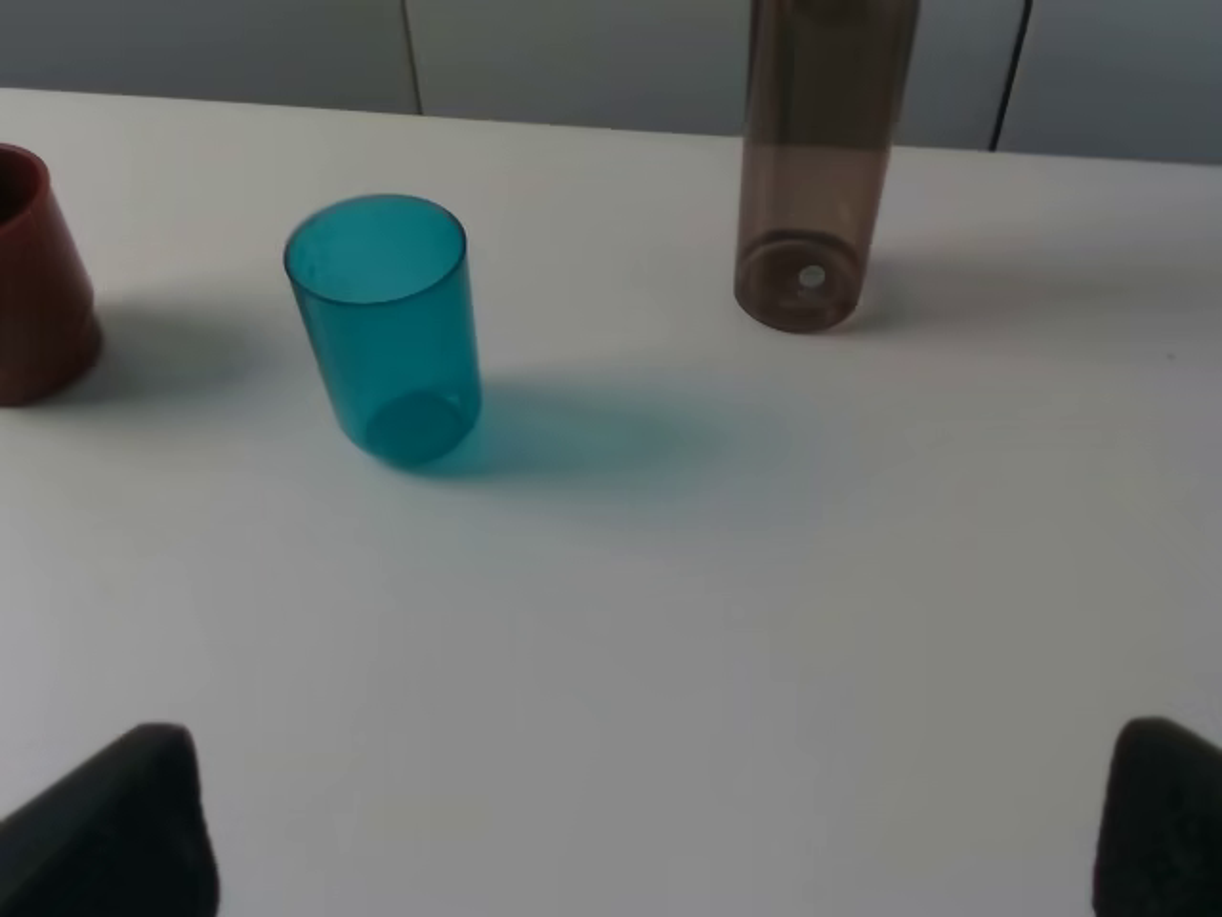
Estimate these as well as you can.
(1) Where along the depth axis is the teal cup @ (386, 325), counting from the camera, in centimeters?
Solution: It's 44.5 cm away.
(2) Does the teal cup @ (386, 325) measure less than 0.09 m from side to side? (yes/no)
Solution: yes
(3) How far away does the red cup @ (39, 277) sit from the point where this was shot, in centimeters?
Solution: Around 49.9 cm.
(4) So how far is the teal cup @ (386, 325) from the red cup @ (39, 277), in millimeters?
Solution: ~168 mm
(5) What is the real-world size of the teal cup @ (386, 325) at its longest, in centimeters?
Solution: 11.4 cm or so.
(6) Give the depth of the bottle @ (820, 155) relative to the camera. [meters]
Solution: 0.496 m from the camera.
